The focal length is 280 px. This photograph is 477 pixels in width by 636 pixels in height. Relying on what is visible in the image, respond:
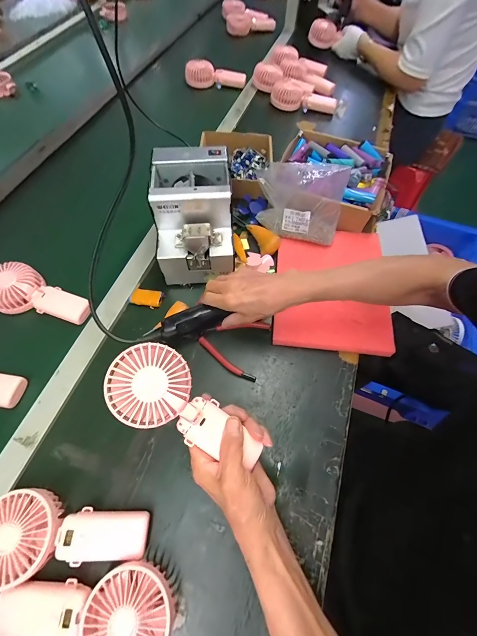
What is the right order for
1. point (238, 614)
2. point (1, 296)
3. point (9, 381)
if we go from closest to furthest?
point (238, 614) < point (9, 381) < point (1, 296)

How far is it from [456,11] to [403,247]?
525 mm

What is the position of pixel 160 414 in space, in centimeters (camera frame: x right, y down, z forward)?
(-7.8, 9.7, 28.2)

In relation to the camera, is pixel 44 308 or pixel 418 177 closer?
pixel 44 308

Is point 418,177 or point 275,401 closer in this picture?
point 275,401

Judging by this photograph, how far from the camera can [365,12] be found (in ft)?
2.648

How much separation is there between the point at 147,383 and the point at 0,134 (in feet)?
3.251

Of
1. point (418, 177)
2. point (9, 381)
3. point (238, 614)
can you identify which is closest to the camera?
point (238, 614)

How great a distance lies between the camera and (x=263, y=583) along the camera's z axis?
26.7cm

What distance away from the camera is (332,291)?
1.291ft

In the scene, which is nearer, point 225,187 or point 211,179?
point 225,187

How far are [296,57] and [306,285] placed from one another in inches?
32.29

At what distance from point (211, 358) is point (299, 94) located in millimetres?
762

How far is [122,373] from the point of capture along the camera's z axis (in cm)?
27.9

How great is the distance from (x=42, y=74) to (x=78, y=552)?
1.152 metres

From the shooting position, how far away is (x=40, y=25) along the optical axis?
1.028m

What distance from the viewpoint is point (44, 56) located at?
31.48 inches

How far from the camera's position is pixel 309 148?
603 mm

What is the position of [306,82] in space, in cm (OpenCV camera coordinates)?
(19.4, -66.8, 79.7)

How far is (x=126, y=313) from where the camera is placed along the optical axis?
486 mm

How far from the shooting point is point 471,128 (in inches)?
60.52

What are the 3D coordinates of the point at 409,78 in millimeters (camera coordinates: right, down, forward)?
(469, -657, 772)

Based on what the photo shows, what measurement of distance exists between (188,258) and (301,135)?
16.28 inches
